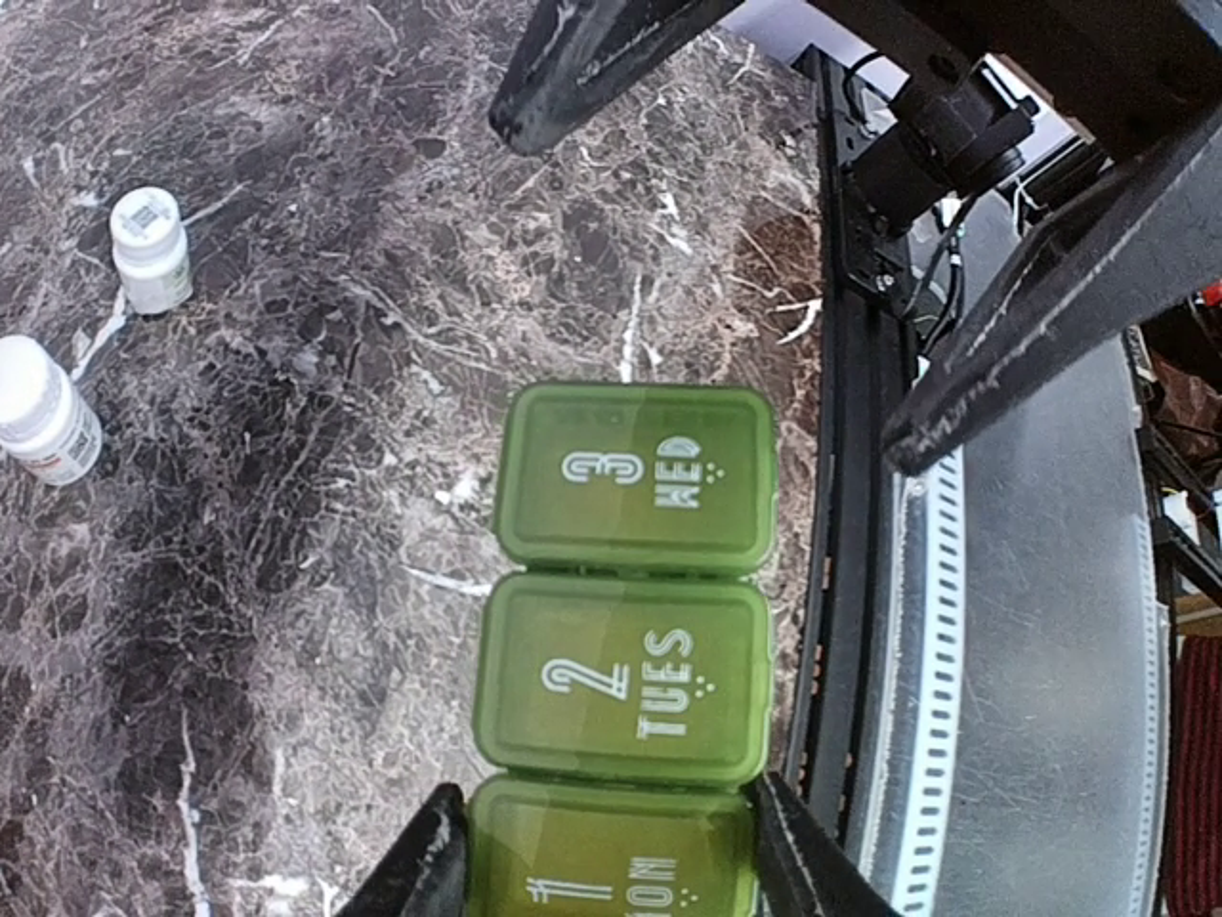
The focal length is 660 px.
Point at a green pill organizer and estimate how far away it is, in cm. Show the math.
Location: (621, 476)
Edge pixels: (501, 470), (776, 484)
Span in the image = sqrt((776 - 501)^2 + (484 - 470)^2) = 275 px
Physical span: about 4.0 cm
Distance = focal length * physical span / span in the image = 660 * 4.0 / 275 = 9.6 cm
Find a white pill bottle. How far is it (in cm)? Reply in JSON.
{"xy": [48, 425], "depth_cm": 15.1}
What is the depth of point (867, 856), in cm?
26.3
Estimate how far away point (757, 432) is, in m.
0.095
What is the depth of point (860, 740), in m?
0.286
